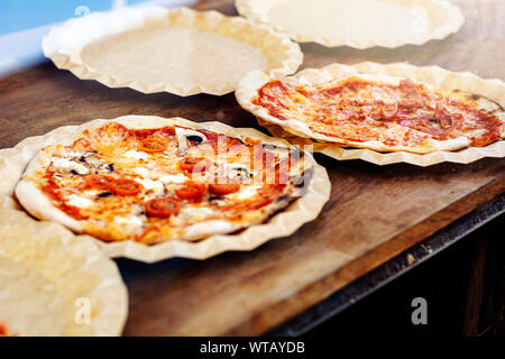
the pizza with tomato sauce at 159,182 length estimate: 0.292 m
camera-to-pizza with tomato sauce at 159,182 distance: 0.889 m
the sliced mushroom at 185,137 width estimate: 0.026 m
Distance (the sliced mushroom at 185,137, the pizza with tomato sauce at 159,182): 0.084 m
